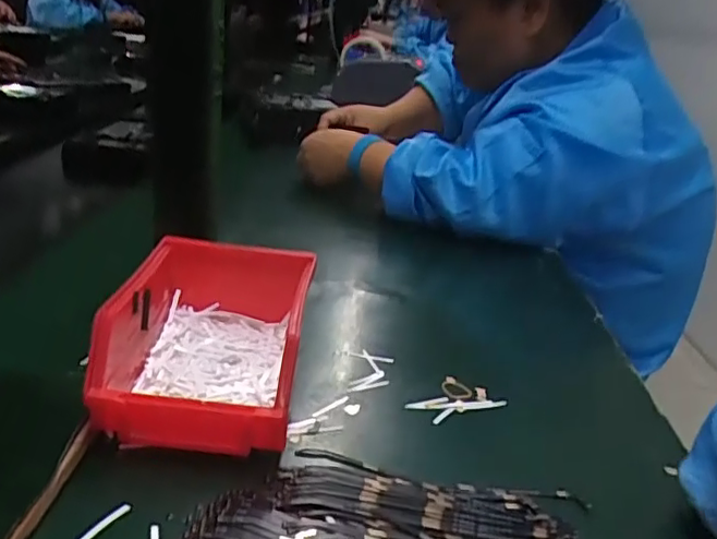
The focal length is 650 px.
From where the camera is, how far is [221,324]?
0.43 meters

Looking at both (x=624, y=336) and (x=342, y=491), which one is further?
(x=624, y=336)

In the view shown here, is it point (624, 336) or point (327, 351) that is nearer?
point (327, 351)

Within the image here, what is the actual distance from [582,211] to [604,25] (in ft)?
0.72

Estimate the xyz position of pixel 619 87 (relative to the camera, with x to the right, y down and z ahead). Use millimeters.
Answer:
(282, -196, 699)

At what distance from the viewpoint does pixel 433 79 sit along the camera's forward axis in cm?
106.3

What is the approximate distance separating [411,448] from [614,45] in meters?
0.56

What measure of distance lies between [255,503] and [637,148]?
58.4 cm

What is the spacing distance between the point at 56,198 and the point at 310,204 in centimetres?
82.1

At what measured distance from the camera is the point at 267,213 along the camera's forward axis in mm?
751

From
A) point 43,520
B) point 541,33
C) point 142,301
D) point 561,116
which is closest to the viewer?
point 43,520

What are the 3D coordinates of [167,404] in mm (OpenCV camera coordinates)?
(-99, 70, 334)

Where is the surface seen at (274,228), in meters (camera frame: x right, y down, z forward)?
(-0.097, -0.047, 0.739)

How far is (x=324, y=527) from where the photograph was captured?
1.010ft

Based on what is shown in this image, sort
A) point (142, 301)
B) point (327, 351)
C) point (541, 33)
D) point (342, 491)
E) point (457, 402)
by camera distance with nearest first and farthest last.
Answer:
point (342, 491) < point (142, 301) < point (457, 402) < point (327, 351) < point (541, 33)

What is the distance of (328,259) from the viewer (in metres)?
0.72

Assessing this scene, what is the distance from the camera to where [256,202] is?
2.499 feet

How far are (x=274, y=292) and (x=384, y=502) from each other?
17.2 cm

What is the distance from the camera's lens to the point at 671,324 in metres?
0.89

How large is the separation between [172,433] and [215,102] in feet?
1.05

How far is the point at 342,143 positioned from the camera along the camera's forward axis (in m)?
0.85

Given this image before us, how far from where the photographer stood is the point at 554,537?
32.2 cm
